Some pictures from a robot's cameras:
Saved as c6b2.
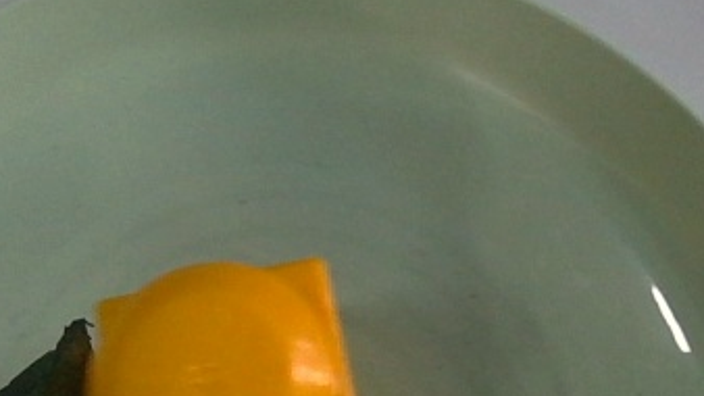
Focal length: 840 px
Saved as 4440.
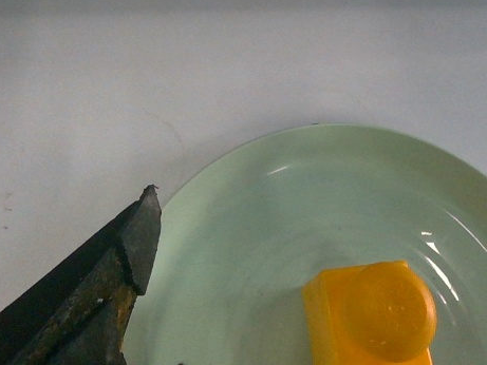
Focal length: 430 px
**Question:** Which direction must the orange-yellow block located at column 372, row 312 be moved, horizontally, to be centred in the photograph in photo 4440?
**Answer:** left

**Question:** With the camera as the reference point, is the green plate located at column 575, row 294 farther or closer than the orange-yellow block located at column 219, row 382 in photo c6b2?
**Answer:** farther

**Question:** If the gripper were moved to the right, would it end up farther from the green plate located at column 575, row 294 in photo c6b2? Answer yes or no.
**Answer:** No.

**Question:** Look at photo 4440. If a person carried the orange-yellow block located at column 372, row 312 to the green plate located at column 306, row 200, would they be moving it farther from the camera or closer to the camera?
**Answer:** farther

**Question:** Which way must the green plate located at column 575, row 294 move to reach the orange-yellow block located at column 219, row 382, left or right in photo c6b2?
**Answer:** left

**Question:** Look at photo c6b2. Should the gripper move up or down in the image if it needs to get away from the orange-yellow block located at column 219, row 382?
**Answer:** down

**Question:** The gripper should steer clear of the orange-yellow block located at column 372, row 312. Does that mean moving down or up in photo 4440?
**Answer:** up

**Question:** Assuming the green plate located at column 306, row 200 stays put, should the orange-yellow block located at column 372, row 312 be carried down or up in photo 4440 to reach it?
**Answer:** up

